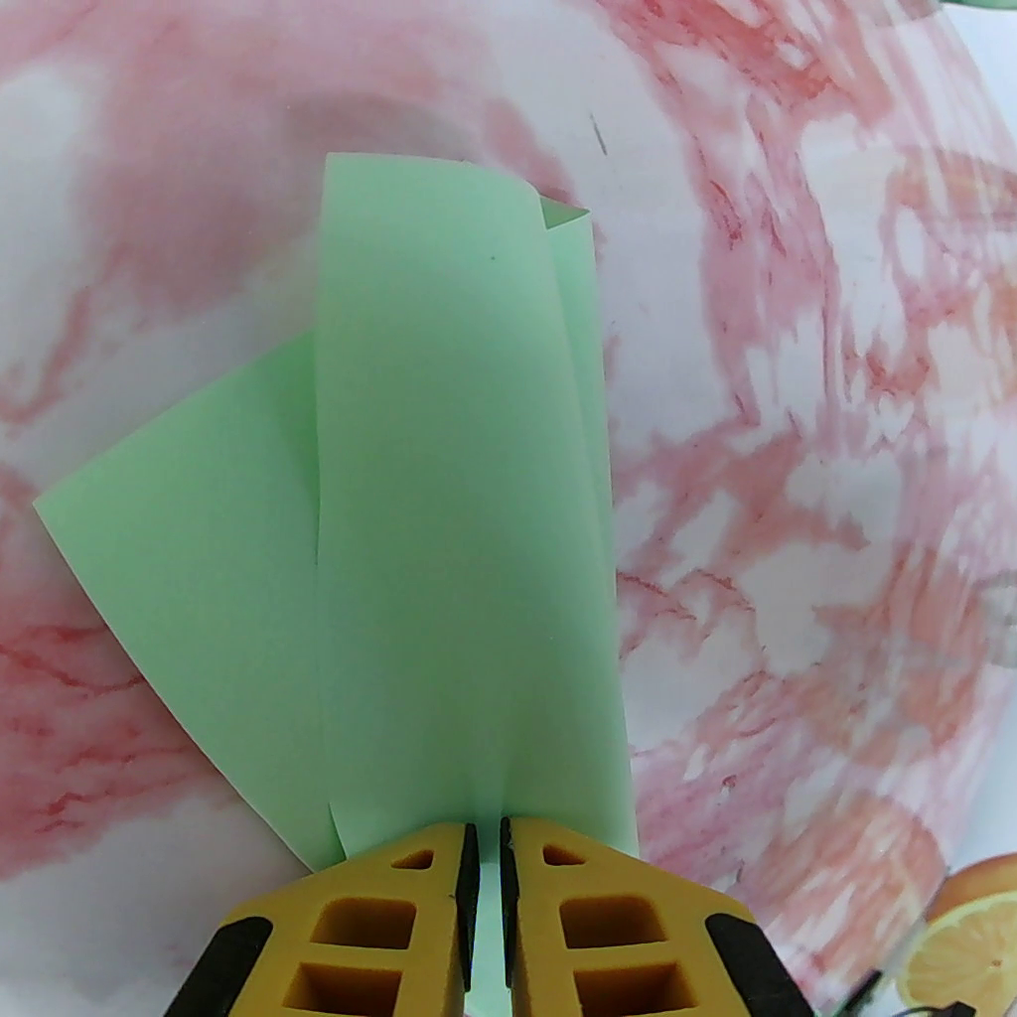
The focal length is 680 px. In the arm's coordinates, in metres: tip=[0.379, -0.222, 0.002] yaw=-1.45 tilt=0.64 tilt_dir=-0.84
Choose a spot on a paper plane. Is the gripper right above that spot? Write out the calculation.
Paper plane: pixel (451, 497)
Spot straight below the gripper: (446, 821)
Error right in the image ≈ -0.002 m
Error up in the image ≈ 0.049 m
Image right, in the arm's axes = (cos(yaw), sin(yaw)) = (cos(-1.45), sin(-1.45)) = (0.121, -0.993)
Image up, in the arm's axes = (-sin(yaw), cos(yaw)) = (0.993, 0.121)
Move = error right × image right + error up × image up = -0.002 × (0.121, -0.993) + 0.049 × (0.993, 0.121) = (0.048, 0.008) m
Goal = tip + move = (0.379, -0.222) + (0.048, 0.008) = (0.427, -0.214) m
Length of the move = √(0.048² + 0.008²) = 0.049 m
Lined up (within 0.02 m)? 0.049 ≥ 0.02, so no
